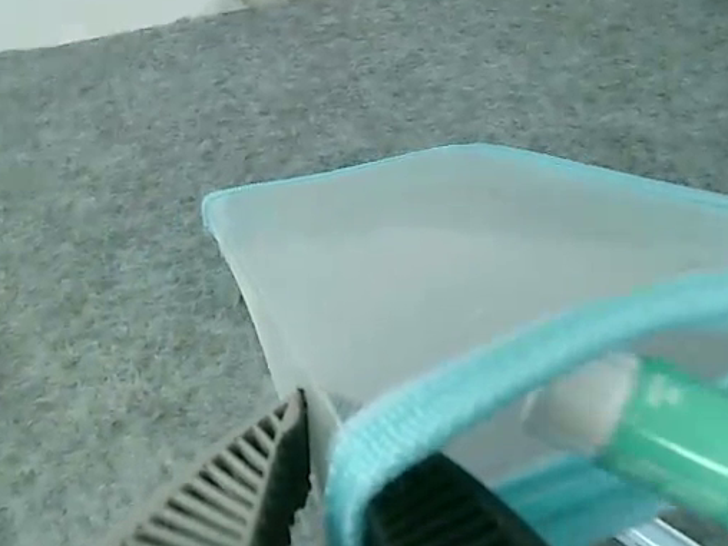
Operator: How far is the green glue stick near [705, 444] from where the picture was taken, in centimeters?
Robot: 10 centimeters
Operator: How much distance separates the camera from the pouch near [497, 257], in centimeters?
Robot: 22 centimeters
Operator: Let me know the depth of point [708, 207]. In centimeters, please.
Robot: 23 centimeters
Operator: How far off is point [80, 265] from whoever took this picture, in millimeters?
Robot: 262 millimeters
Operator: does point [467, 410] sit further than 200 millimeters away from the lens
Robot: No
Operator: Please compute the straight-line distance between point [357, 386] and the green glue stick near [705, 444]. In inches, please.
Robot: 4 inches
